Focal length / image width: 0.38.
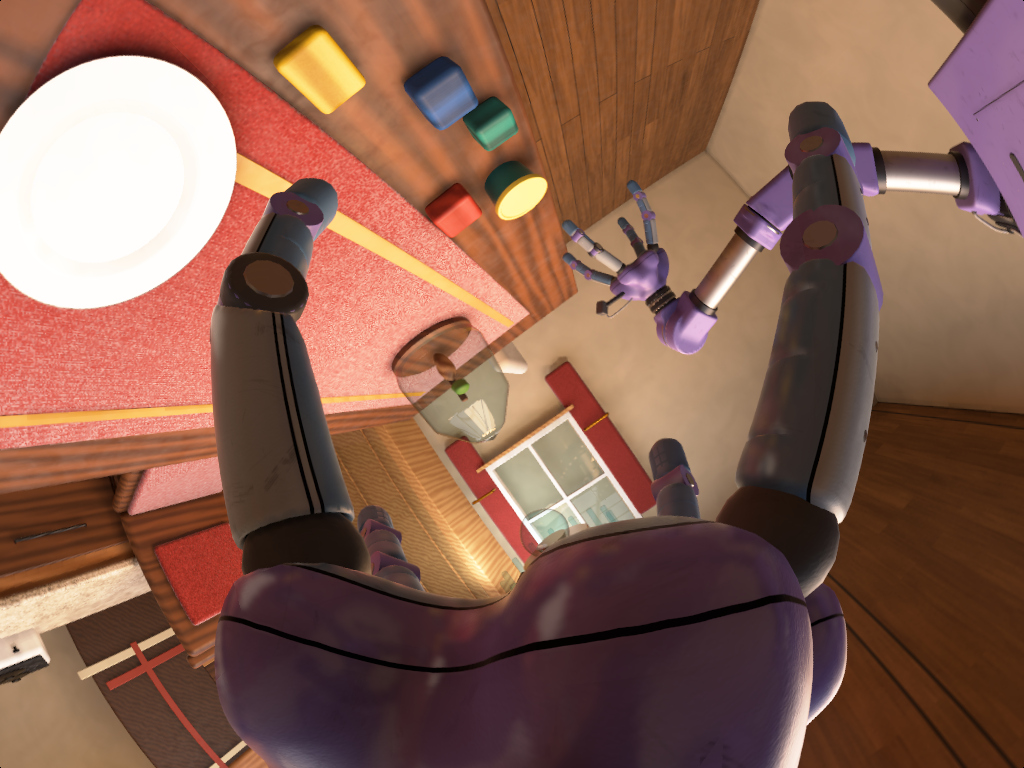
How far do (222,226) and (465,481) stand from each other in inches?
126.36

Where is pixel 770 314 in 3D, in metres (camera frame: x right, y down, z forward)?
(2.291, -0.616, 2.847)

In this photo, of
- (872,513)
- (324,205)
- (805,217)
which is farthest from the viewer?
(872,513)

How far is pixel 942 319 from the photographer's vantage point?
1365mm

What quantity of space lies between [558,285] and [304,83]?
1196 mm

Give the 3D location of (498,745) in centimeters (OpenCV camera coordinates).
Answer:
(-0.1, 3.2, 2.3)

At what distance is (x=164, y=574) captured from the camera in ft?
2.963

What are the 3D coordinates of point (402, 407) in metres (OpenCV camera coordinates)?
(-0.446, 0.096, 1.525)

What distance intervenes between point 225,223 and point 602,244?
325.7 centimetres

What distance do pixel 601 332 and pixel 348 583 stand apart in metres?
3.283

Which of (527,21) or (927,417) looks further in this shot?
(927,417)

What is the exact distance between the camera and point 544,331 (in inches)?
130.27

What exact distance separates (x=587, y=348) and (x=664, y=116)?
1968mm

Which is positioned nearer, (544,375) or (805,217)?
(805,217)

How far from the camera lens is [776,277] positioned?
2821 millimetres

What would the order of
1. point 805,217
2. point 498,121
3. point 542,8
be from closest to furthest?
1. point 805,217
2. point 498,121
3. point 542,8

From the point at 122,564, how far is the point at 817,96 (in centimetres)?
417.3

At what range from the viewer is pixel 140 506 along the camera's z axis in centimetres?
90.9

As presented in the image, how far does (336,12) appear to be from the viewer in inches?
7.56

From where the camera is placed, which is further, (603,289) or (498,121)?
(603,289)

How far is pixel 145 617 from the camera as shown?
1275 mm

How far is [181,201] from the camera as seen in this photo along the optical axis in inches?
9.36

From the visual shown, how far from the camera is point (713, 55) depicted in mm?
1541
